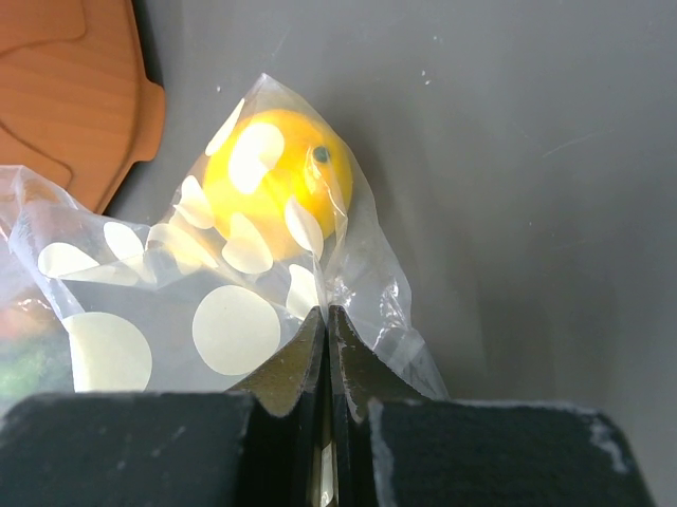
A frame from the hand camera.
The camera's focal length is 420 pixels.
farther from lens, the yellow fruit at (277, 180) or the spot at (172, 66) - The spot at (172, 66)
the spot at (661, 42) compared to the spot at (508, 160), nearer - The spot at (661, 42)
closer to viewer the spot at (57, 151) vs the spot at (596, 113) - The spot at (596, 113)
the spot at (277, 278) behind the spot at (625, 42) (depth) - 1.9 in
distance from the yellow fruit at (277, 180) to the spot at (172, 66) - 10.4 in
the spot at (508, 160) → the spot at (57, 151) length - 13.1 in
